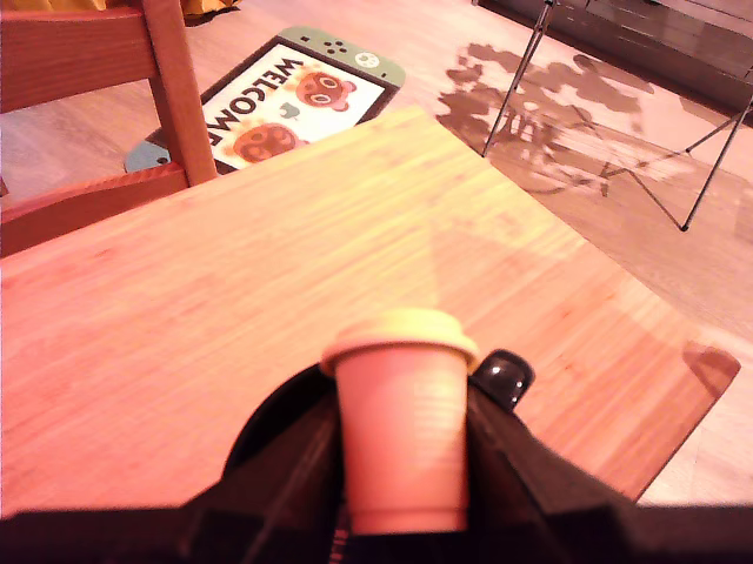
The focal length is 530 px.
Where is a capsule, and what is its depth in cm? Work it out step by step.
Position in the image: (400, 417)
Edge pixels: (398, 309), (407, 534)
Size in the image = √((407 − 398)² + (534 − 309)²) = 225 px
True size ≈ 4.2 cm
Depth = focal length × true size ÷ size in the image = 530 × 4.2 ÷ 225 = 9.9 cm
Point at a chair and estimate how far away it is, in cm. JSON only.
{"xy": [100, 54], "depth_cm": 38.0}
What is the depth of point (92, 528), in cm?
5.5
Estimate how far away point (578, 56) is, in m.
2.05
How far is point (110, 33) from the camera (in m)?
0.38
